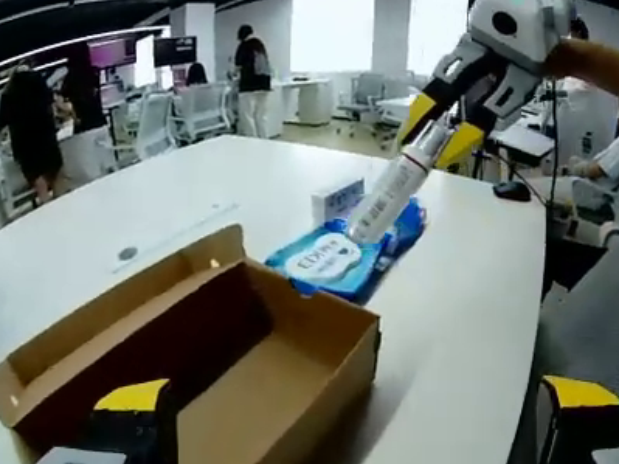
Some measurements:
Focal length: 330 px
Q1. Looking at this photo, what's the depth of the small white carton located at (337, 197), in mm?
A1. Depth: 548 mm.

Q2. In this picture, how far from the camera is the white bottle located at (393, 194), in mm?
A2. About 250 mm.

Q3. What distance is the white table located at (456, 384) from the camera at, in mm?
A3. 273 mm, roughly.

Q4. Compute the depth of the open brown cardboard shoe box located at (258, 365) in camera coordinates. [mm]
A4. Approximately 313 mm.

Q5. Distance of the spot at (165, 13) from the lens, in mm?
A5. The depth is 5316 mm.

Q6. What depth would a depth sensor at the camera report for the spot at (297, 168), in mm?
A6. Roughly 848 mm.

Q7. Of the spot at (221, 100) and the spot at (267, 13), which has the smaller depth?
A7. That's the spot at (221, 100).

Q8. is the spot at (360, 84) closer than 3500 mm to the camera
A8. Nope

